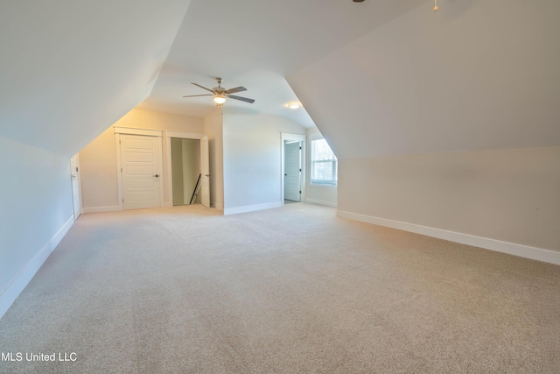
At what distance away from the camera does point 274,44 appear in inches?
113

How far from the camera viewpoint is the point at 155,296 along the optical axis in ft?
6.32

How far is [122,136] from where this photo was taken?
5797 millimetres

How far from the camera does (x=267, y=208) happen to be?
626 cm

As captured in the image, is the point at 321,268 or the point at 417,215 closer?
the point at 321,268

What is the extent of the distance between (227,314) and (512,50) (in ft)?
11.2

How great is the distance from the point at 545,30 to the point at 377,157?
2.60m

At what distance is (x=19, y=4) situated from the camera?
1022 millimetres

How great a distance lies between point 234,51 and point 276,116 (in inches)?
134

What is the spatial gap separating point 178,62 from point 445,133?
3.97 m

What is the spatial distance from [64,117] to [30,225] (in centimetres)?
125

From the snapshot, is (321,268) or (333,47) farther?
(333,47)

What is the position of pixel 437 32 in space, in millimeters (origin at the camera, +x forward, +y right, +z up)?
(2301, 1595, 1563)

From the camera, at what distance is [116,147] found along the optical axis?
5.75 meters

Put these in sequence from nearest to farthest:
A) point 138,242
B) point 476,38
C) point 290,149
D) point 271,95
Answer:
point 476,38, point 138,242, point 271,95, point 290,149

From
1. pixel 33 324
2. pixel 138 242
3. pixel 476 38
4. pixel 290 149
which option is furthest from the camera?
pixel 290 149

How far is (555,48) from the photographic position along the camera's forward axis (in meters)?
1.97

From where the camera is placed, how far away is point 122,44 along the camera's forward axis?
2.11m

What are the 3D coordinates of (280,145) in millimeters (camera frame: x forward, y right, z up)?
(6480, 13, 1176)

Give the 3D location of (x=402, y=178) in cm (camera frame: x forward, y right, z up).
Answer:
(404, 219, 16)

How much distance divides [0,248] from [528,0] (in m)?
4.64

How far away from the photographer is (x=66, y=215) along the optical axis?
4047 millimetres
